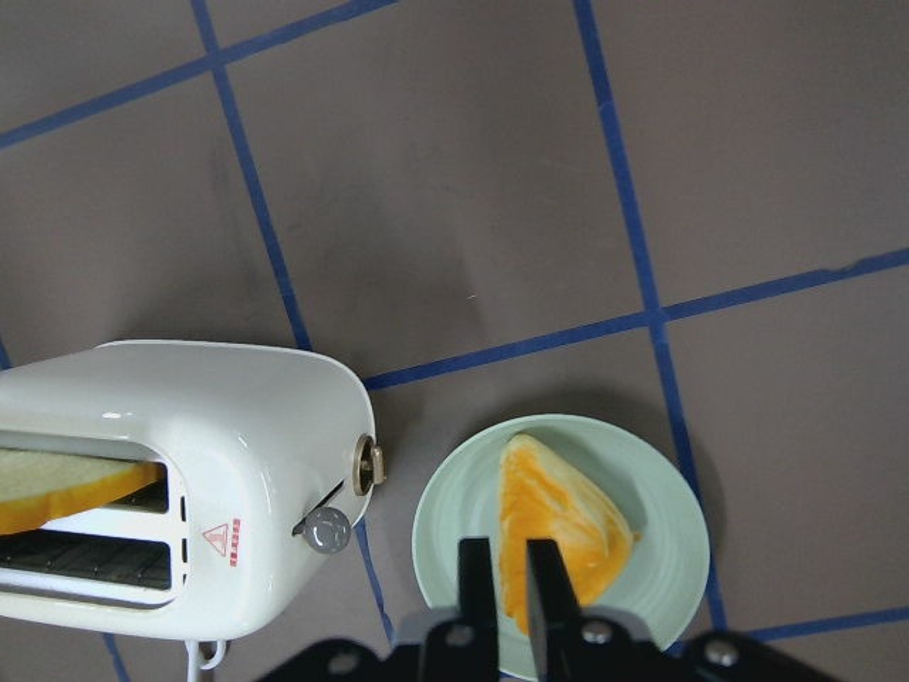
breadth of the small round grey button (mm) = 24
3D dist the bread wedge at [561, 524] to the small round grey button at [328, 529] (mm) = 158
